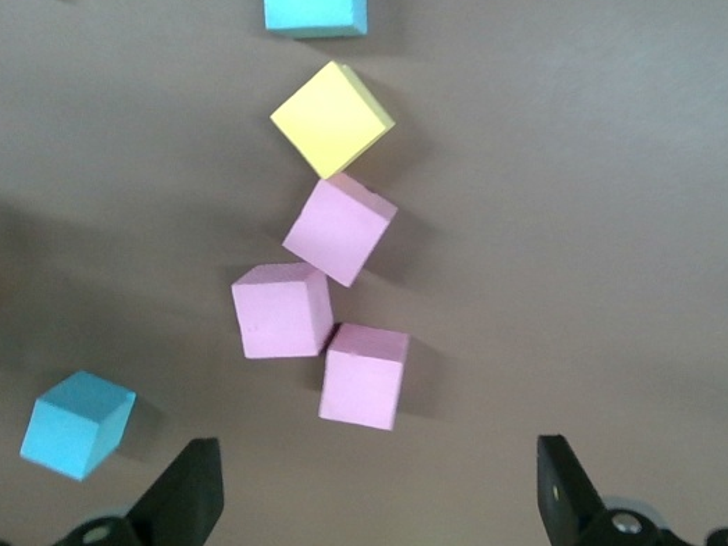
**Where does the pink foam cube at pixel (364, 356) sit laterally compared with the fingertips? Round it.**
Left: 3 centimetres

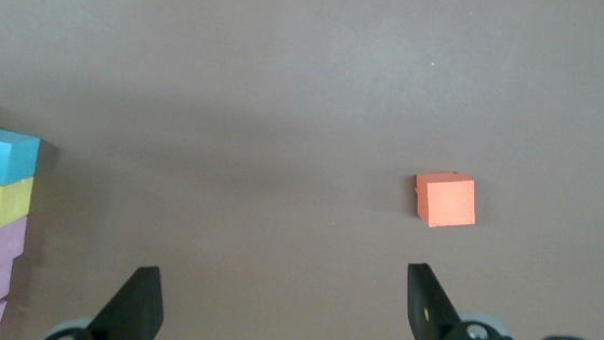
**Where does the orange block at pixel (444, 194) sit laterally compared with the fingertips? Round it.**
Right: 18 centimetres

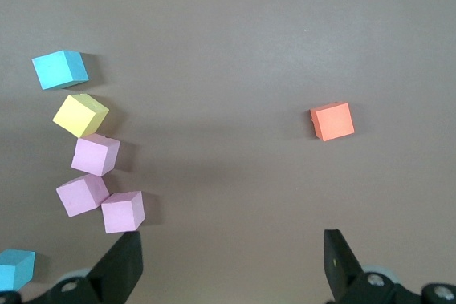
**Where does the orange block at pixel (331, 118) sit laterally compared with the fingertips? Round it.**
Right: 16 centimetres

